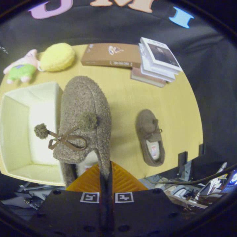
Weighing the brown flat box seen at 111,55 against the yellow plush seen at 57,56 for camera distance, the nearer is the yellow plush.
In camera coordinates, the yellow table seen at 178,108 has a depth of 47.7 cm.
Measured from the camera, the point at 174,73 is 42.7 cm away.
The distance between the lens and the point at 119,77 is 45.2 cm.
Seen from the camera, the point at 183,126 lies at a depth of 46.0 cm.
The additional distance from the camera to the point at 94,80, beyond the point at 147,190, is 36.2 cm.
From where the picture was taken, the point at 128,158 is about 37.7 cm away.
